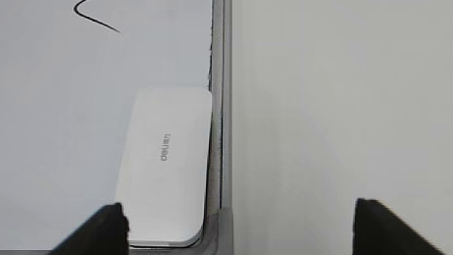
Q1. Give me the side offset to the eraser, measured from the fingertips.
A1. Left 50mm

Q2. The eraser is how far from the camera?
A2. 352mm

